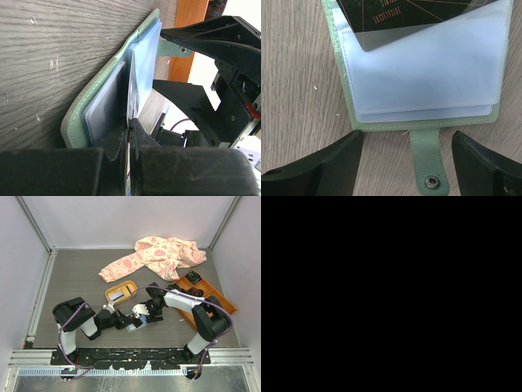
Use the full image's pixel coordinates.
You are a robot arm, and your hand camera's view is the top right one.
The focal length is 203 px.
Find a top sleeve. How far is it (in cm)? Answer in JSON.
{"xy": [424, 75], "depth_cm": 12.2}
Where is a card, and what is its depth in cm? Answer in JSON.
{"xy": [419, 13], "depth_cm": 10.5}
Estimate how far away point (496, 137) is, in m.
0.16
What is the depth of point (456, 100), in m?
0.13
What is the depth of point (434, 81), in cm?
12.4
